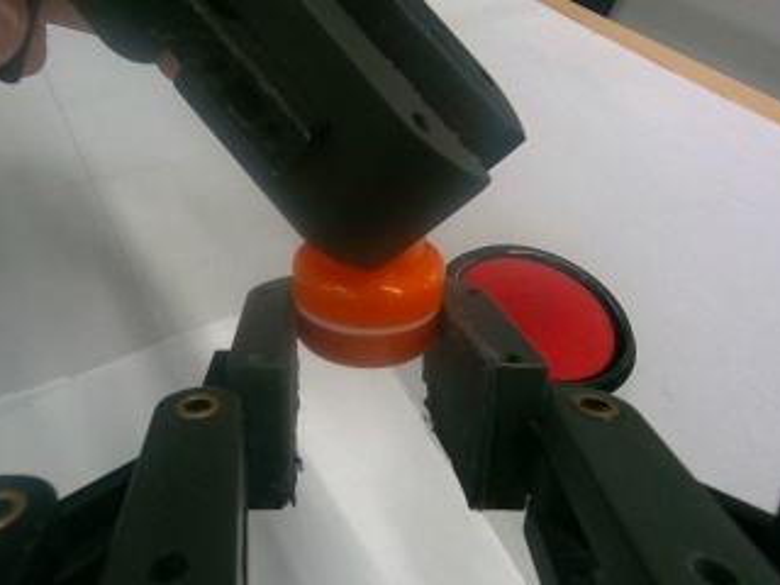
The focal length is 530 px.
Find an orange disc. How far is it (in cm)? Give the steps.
Pixel: (369, 310)
Endpoints: (298, 306), (440, 303)
Apparent size = √((440 − 298)² + (306 − 303)²) = 142 px
Actual size ≈ 2.1 cm
Distance = focal length × actual size ÷ apparent size = 530 × 2.1 ÷ 142 = 7.8 cm
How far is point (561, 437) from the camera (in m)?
0.065
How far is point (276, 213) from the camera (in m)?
0.226
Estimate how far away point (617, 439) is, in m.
0.062
